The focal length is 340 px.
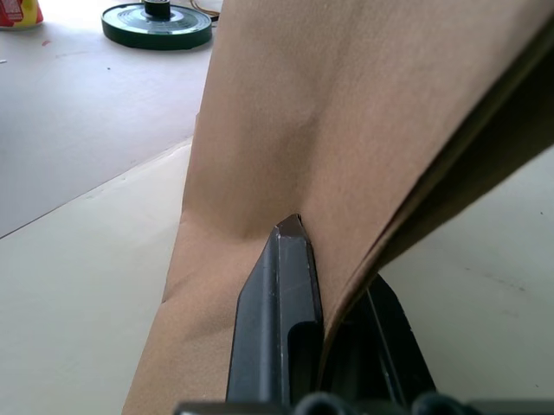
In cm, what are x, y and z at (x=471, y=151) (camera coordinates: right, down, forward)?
(3.8, -1.1, 6.5)

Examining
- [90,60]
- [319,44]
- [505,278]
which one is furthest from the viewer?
[90,60]

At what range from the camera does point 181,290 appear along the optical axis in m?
0.13

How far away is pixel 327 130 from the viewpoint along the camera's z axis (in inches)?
3.47

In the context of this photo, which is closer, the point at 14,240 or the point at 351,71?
the point at 351,71

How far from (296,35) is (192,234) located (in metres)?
0.09

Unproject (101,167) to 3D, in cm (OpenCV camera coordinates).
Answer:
(-10.1, -2.6, 19.7)

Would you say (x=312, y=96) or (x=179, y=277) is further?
(x=179, y=277)

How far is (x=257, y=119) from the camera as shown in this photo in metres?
0.11

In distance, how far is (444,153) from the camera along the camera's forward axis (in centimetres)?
6.5

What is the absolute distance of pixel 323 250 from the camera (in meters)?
0.07

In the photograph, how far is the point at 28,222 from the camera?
6.42 inches

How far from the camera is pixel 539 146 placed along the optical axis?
0.06 meters

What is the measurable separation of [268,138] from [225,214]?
0.05 meters

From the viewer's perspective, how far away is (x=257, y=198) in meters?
0.12

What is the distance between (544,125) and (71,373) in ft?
0.47

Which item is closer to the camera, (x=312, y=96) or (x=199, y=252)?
(x=312, y=96)

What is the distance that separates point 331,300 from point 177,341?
65mm

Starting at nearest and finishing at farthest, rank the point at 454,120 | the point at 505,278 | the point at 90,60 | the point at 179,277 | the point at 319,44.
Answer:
the point at 454,120 < the point at 319,44 < the point at 179,277 < the point at 505,278 < the point at 90,60

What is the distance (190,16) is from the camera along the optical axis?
377mm

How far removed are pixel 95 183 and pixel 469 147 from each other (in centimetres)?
18.2

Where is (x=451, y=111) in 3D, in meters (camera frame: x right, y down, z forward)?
(0.033, -0.019, 0.063)

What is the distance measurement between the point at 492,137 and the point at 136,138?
209 mm
